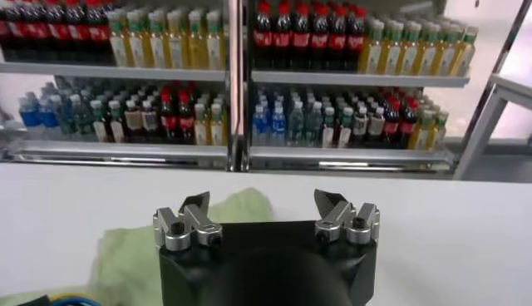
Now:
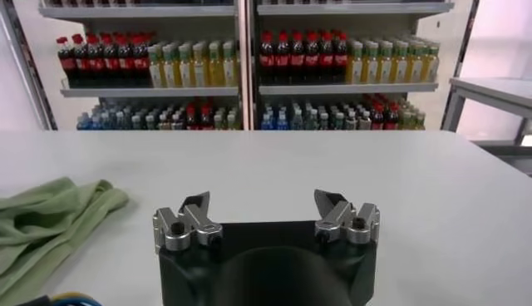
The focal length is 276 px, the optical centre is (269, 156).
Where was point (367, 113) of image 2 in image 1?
[381, 110]
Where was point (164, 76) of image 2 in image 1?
[130, 52]
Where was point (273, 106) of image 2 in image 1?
[268, 94]
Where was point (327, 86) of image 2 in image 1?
[336, 76]
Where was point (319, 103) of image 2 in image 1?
[323, 93]
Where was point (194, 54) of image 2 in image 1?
[169, 25]
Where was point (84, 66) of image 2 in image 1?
[21, 33]
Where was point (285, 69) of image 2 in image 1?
[285, 51]
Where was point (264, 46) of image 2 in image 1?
[260, 19]
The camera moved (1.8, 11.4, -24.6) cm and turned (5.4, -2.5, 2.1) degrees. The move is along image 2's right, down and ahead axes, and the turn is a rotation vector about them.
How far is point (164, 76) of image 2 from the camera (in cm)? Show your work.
Same point in image 1: (130, 52)
Lens distortion: small
With the camera's turn undone = (130, 52) rotated by (-5.4, 2.5, -2.1) degrees = (145, 87)
Shift in x = 145 - 164 = -19 px
Pixels from centre = 145 - 269 = -124 px
Depth = (focal length * move right - pixels from centre * move ahead) / shift = (276 * 1.8 - (-124) * (-24.6)) / (-19) = (496.8 - 3050.4) / (-19) = -2553.6 / (-19) = 134.4 cm
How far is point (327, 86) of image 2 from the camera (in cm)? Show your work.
Same point in image 1: (336, 76)
Lens distortion: small
With the camera's turn undone = (336, 76) rotated by (-5.4, 2.5, -2.1) degrees = (345, 100)
Shift in x = 345 - 327 = 18 px
Pixels from centre = 345 - 269 = 76 px
Depth = (focal length * move right - pixels from centre * move ahead) / shift = (276 * 1.8 - 76 * (-24.6)) / 18 = (496.8 - (-1869.6)) / 18 = 2366.4 / 18 = 131.5 cm
